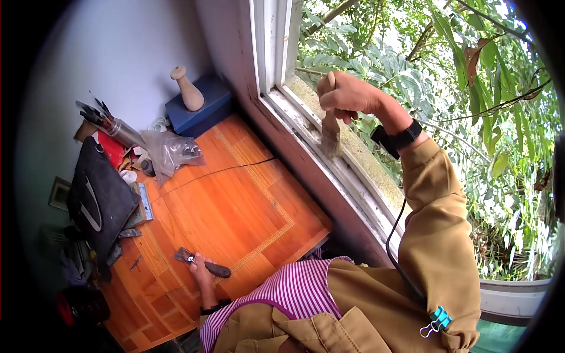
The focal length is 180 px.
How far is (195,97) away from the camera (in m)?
0.406

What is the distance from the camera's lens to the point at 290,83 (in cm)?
47.2

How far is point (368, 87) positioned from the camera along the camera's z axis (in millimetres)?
230

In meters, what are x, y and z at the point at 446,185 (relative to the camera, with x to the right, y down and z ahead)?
(0.229, 0.010, 0.197)

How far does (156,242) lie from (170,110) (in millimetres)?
428

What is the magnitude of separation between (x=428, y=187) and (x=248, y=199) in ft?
1.461

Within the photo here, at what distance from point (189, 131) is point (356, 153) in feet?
1.607

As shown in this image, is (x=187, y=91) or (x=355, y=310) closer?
(x=355, y=310)

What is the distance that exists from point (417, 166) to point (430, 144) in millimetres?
41

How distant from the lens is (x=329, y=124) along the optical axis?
32.5 centimetres

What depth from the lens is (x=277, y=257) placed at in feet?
1.558

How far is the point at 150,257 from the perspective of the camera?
429 millimetres

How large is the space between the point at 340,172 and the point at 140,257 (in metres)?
0.717

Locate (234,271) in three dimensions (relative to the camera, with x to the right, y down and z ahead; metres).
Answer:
(-0.163, 0.267, 0.452)

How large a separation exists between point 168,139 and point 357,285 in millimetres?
584

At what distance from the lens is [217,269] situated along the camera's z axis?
41.5 centimetres

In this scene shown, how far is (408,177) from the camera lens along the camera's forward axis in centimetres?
25.3

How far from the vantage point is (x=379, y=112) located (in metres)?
0.235

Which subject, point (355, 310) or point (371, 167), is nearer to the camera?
point (355, 310)

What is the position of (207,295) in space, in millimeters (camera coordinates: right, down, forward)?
(-217, 302, 357)
